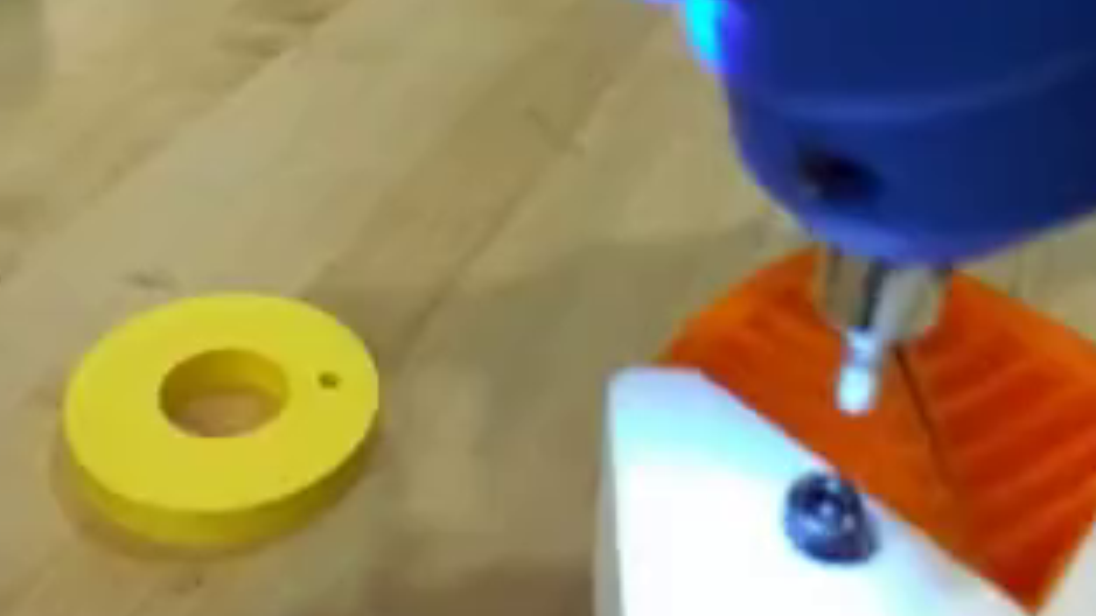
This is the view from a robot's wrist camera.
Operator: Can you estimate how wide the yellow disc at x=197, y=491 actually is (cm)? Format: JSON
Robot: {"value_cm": 8}
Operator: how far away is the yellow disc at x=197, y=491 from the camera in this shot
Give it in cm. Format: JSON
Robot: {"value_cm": 34}
